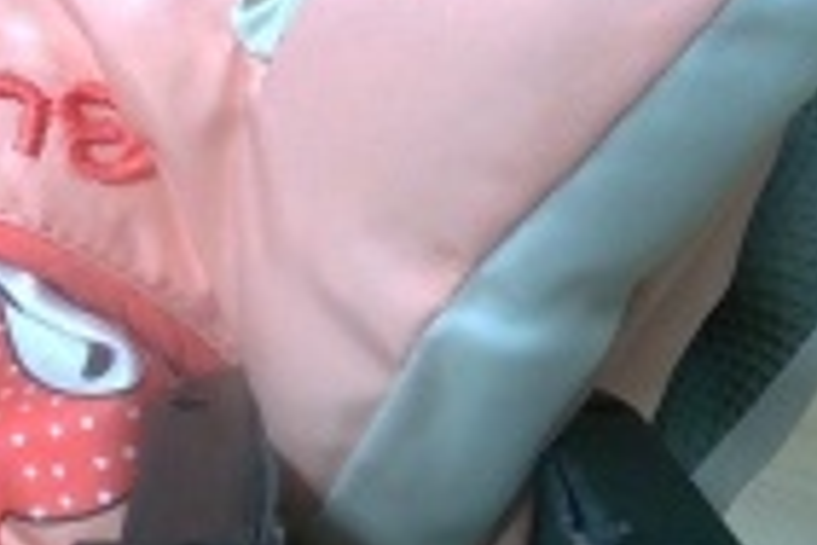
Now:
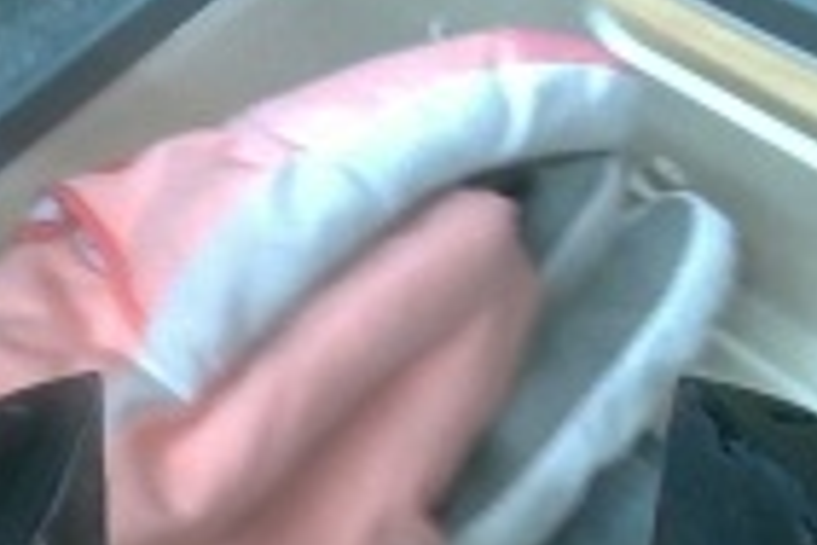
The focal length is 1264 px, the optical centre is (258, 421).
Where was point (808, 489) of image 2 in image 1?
on the gripper
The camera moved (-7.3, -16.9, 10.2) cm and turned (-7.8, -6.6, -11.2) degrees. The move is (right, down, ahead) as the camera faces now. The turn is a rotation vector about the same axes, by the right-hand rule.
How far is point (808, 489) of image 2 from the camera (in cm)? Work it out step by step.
Same point in image 1: it moves with the camera, so can't triangulate
Depth by eye ≈ 8.4 cm
